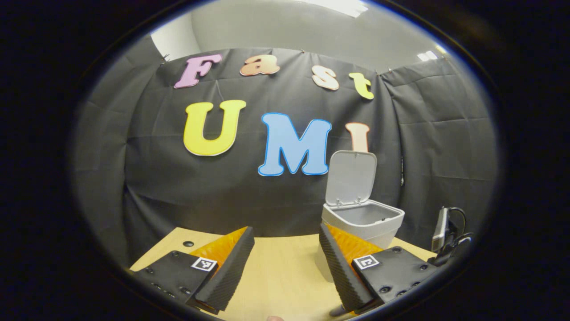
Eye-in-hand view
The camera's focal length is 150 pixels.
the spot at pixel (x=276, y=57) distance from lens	721 mm
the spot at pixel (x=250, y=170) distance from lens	655 mm
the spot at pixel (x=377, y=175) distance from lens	796 mm
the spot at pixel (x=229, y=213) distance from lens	642 mm
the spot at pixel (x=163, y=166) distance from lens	560 mm
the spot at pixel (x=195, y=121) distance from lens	602 mm
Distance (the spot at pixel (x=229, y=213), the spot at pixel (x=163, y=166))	462 mm
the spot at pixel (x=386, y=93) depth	850 mm
